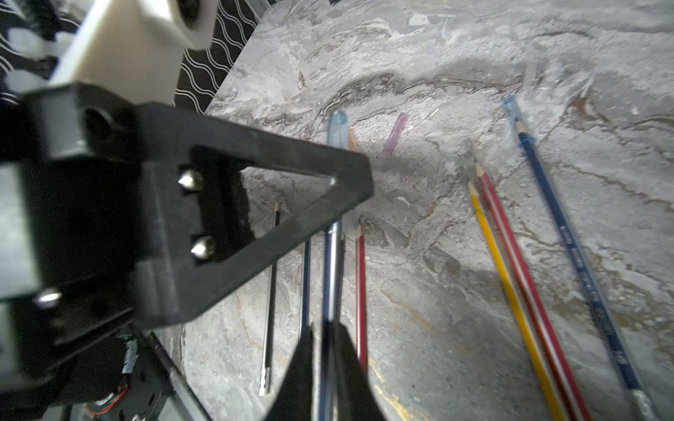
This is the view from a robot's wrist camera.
The gap from the gripper tips to the blue pencil at pixel (x=605, y=328) is around 151 millimetres.
